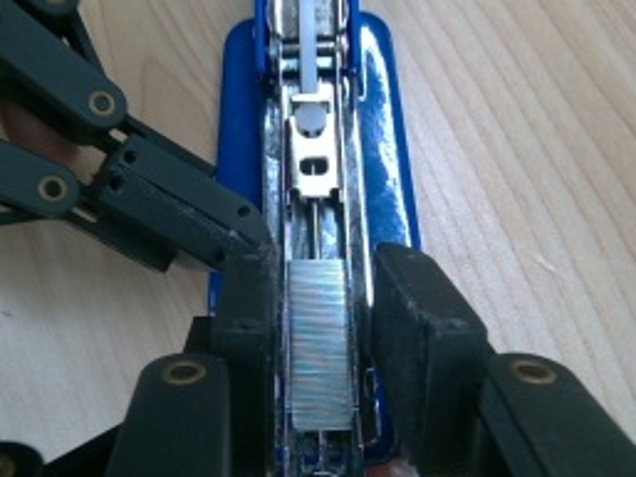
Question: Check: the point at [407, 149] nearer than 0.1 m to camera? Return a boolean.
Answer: false

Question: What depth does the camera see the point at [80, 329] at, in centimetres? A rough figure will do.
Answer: 15 cm from the camera.

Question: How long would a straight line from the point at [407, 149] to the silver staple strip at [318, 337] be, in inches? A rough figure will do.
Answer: Best guess: 3 in.

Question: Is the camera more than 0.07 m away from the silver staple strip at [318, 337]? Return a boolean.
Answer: true

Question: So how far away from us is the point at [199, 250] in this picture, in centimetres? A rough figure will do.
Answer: 11 cm or so.

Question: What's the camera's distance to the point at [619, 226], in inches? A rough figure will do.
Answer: 6 in.

